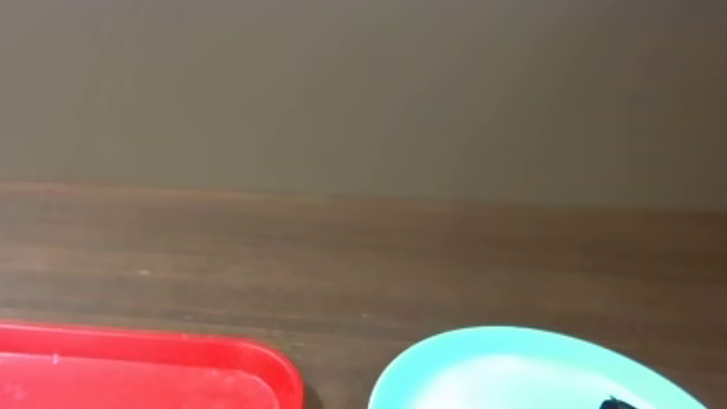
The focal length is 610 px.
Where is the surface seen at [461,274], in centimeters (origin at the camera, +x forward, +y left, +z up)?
(50.9, -7.8, -5.7)

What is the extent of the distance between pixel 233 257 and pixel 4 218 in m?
0.232

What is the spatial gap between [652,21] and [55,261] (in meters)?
0.562

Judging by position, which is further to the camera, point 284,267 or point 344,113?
point 344,113

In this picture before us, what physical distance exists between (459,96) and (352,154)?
0.118 metres

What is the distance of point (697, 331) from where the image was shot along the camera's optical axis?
46.5 cm

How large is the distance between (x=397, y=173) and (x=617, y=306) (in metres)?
0.241

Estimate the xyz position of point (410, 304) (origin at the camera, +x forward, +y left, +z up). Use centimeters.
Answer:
(46.3, -3.4, -7.5)

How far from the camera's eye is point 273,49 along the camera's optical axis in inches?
22.41

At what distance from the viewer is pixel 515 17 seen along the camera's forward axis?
56.7cm

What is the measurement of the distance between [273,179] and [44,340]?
0.301 m

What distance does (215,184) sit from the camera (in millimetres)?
629

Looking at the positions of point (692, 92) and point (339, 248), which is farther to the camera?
point (692, 92)

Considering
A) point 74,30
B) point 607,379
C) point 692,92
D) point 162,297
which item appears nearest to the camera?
point 607,379

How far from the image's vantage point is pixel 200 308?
43.8 cm

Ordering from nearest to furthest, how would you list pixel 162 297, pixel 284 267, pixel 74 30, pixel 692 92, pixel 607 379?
pixel 607 379, pixel 162 297, pixel 284 267, pixel 74 30, pixel 692 92

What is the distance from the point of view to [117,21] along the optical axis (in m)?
0.551

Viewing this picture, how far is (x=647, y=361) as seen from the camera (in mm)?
427

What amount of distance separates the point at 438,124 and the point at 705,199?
286mm

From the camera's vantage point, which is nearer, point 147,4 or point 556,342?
point 556,342

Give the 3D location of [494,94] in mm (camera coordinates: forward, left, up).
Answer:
(597, -123, 105)

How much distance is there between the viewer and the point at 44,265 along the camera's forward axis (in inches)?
18.55

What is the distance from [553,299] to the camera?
1.601 ft
